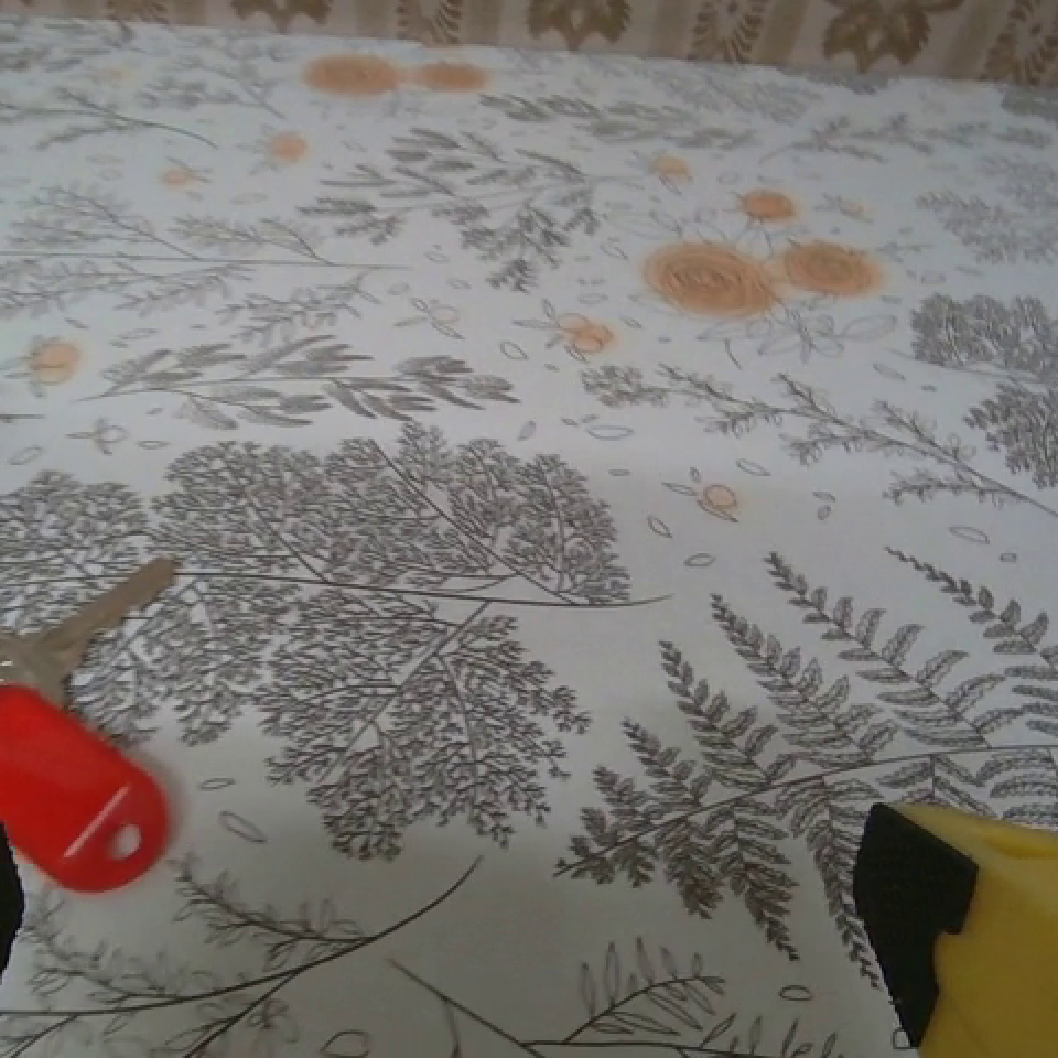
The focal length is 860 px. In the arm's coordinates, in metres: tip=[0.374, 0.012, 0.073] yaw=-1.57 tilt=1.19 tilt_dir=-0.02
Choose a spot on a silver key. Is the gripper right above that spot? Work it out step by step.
Silver key: pixel (40, 662)
Going straight down, the gripper lands at: (421, 997)
Error right in the picture ≈ -0.074 m
Error up in the picture ≈ 0.059 m
Picture right, in the arm's axes = (cos(yaw), sin(yaw)) = (cos(-1.57), sin(-1.57)) = (0.001, -1.000)
Picture up, in the arm's axes = (-sin(yaw), cos(yaw)) = (1.000, 0.001)
Move = error right · picture right + error up · picture up = -0.074 · (0.001, -1.000) + 0.059 · (1.000, 0.001) = (0.059, 0.074) m
Goal = tip + move = (0.374, 0.012) + (0.059, 0.074) = (0.433, 0.086) m
Distance to move = √(0.059² + 0.074²) = 0.095 m
Lined up (within 0.02 m)? 0.095 ≥ 0.02, so no
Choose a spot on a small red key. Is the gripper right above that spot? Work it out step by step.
Small red key: pixel (80, 810)
Going straight down, the gripper lands at: (421, 997)
Error right in the picture ≈ -0.057 m
Error up in the picture ≈ 0.026 m
Picture right, in the arm's axes = (cos(yaw), sin(yaw)) = (cos(-1.57), sin(-1.57)) = (0.001, -1.000)
Picture up, in the arm's axes = (-sin(yaw), cos(yaw)) = (1.000, 0.001)
Move = error right · picture right + error up · picture up = -0.057 · (0.001, -1.000) + 0.026 · (1.000, 0.001) = (0.026, 0.057) m
Goal = tip + move = (0.374, 0.012) + (0.026, 0.057) = (0.400, 0.069) m
Distance to move = √(0.026² + 0.057²) = 0.063 m
Lined up (within 0.02 m)? 0.063 ≥ 0.02, so no
